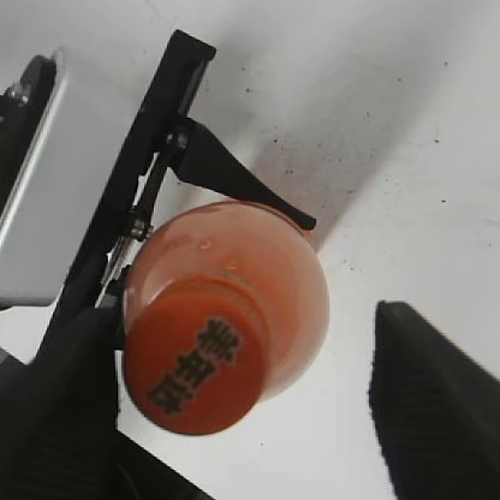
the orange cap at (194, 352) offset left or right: Left 1 cm.
